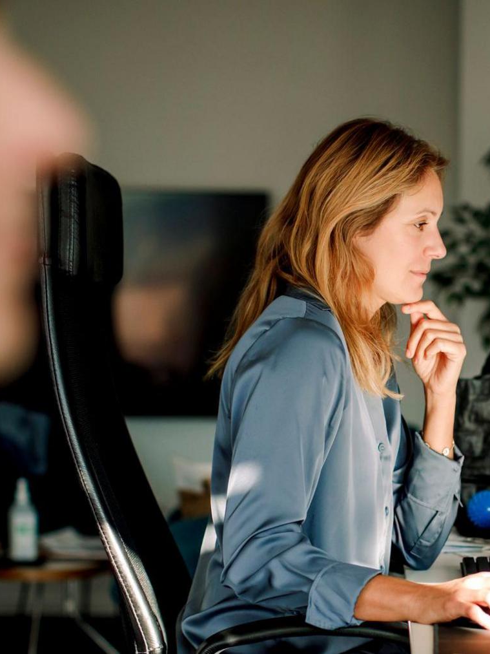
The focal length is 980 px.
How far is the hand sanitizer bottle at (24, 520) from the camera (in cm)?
292.4
